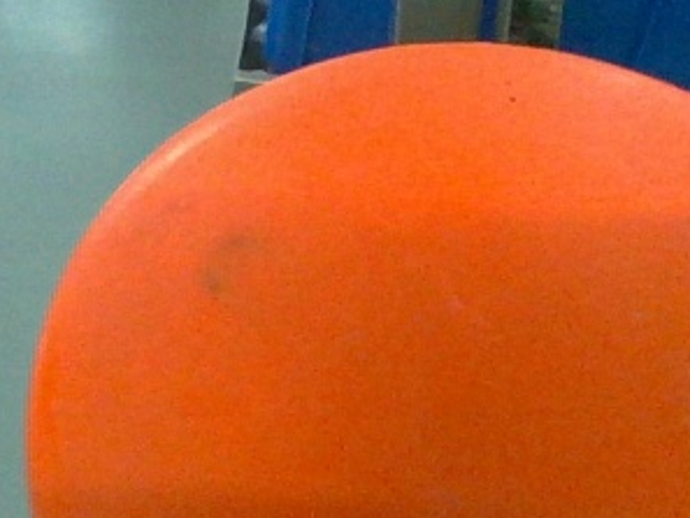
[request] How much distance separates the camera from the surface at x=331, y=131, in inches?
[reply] That's 3.2 inches.
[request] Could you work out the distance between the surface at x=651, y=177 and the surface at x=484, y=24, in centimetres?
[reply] Estimated: 76.8 centimetres.
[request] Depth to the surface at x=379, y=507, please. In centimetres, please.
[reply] Roughly 6.6 centimetres.
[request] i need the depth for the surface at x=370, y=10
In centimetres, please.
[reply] About 81.4 centimetres.
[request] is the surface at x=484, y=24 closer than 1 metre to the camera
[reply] Yes.
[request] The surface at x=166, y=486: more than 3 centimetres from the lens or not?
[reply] Yes.
